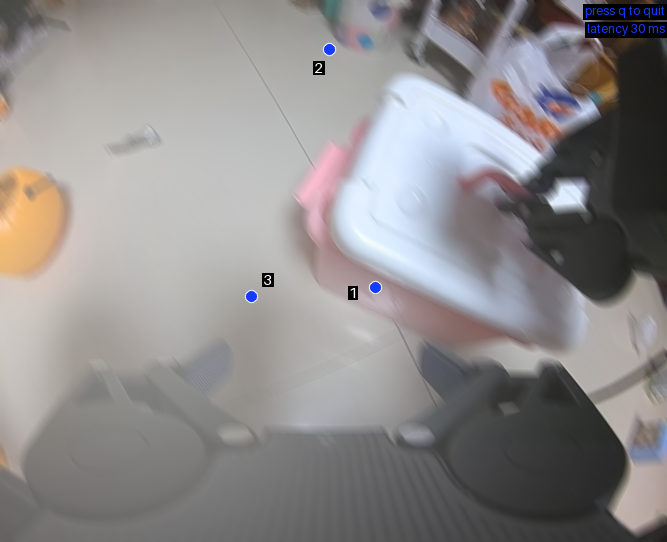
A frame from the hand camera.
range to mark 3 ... 15.2 inches.
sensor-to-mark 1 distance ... 12.6 inches.
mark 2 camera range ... 25.8 inches.
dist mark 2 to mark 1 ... 26.7 inches.
